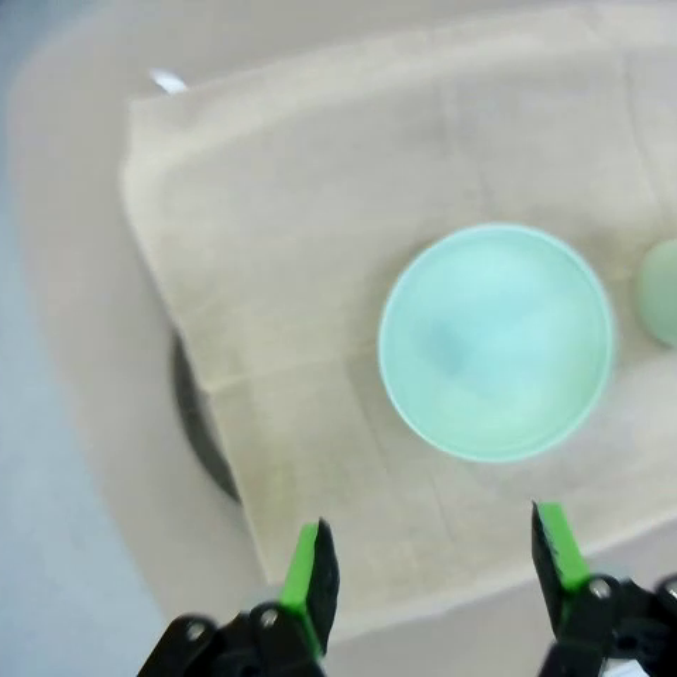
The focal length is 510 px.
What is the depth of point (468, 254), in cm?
28.4
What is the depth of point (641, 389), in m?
0.33
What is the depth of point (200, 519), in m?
0.31
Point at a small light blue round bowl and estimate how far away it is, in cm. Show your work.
Pixel: (498, 342)
Endpoints: (411, 428), (581, 258)
Span in the image = sqrt((581 - 411)^2 + (428 - 258)^2) = 240 px
Actual span: about 13.9 cm
Depth = focal length * actual span / span in the image = 510 * 13.9 / 240 = 29.5 cm
